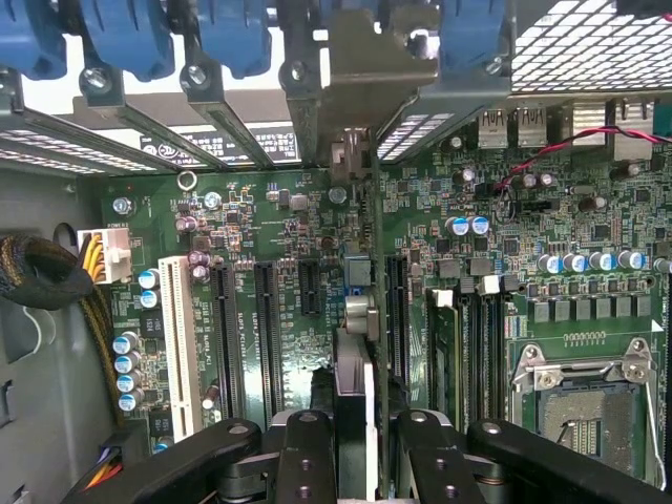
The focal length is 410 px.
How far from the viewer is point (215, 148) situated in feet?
0.628

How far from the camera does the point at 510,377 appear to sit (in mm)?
206

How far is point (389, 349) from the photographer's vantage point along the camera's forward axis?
198 millimetres

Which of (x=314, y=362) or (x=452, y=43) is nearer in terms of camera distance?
(x=452, y=43)

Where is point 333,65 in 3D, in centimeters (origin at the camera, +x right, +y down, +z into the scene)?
(0.0, -3.7, 8.1)

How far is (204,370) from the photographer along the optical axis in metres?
0.198

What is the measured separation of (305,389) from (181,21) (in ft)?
0.543

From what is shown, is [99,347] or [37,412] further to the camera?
[99,347]

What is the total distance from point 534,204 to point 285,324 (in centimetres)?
13.0

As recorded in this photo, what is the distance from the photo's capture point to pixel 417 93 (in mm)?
87

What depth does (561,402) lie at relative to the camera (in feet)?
0.676

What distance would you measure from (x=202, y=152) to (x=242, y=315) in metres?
0.081

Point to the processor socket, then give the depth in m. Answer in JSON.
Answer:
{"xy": [584, 404], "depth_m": 0.207}

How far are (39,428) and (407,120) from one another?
0.171 m

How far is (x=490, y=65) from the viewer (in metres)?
0.085

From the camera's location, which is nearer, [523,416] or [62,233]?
[62,233]

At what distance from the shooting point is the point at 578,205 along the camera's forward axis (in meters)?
0.200

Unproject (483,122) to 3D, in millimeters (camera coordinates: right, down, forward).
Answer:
(65, -59, 180)

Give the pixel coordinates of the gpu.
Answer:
(366,347)
